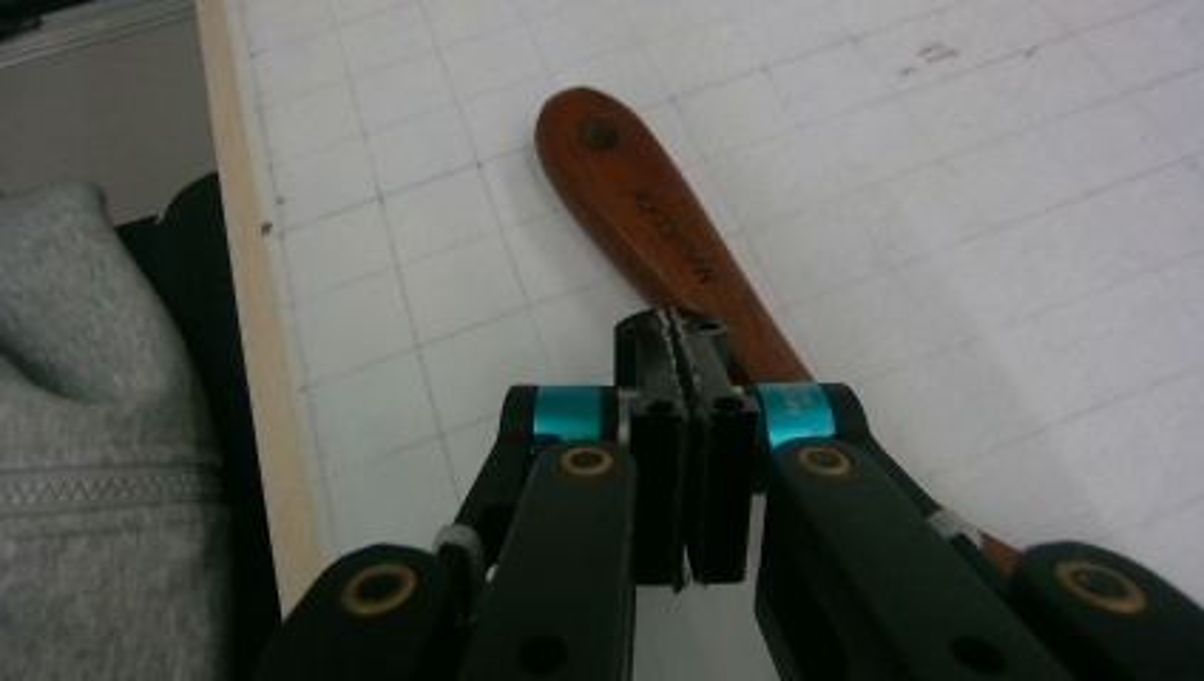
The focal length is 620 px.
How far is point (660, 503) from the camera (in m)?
0.072
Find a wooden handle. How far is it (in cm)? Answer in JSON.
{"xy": [611, 174], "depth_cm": 12.2}
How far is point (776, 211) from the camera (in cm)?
13.2
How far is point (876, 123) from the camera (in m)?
0.139
